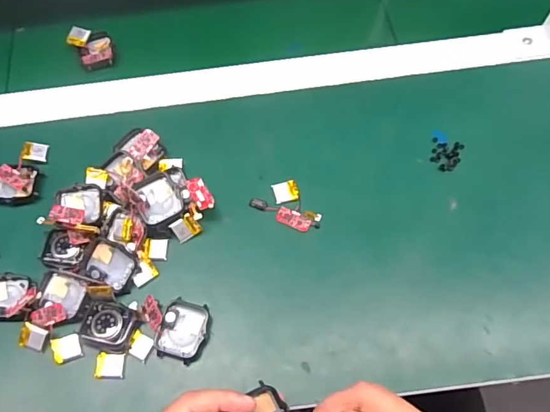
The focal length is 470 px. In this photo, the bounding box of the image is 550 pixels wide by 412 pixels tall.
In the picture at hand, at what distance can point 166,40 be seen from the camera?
0.597m

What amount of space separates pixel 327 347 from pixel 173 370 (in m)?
0.123

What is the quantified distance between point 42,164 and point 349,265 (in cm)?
29.7

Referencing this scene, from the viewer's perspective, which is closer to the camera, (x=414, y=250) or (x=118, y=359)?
(x=118, y=359)

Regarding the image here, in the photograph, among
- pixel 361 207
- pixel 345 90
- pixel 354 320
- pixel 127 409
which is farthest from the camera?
pixel 345 90

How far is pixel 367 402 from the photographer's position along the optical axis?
28.6 cm

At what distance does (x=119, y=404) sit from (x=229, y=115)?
0.922ft

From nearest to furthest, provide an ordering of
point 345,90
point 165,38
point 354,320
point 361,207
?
point 354,320 → point 361,207 → point 345,90 → point 165,38

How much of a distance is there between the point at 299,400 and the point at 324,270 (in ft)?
0.355

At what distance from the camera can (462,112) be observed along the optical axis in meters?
0.466

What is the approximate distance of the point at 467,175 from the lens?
43.5 cm

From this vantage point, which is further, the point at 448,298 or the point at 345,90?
the point at 345,90

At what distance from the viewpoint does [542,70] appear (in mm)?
483

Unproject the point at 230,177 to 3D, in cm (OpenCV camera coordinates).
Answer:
(-4.1, -2.5, 43.1)

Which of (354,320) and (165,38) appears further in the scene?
(165,38)

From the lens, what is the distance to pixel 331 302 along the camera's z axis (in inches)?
15.02

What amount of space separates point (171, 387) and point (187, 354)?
0.093 feet

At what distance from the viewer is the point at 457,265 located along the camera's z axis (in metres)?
0.394

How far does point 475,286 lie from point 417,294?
1.87 inches

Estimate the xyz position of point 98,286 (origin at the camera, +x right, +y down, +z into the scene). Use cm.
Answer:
(-14.3, 6.5, 36.5)

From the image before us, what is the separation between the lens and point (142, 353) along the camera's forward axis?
0.356m

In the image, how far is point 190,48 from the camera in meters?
0.617

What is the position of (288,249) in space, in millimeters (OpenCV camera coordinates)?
(11, 38, 402)
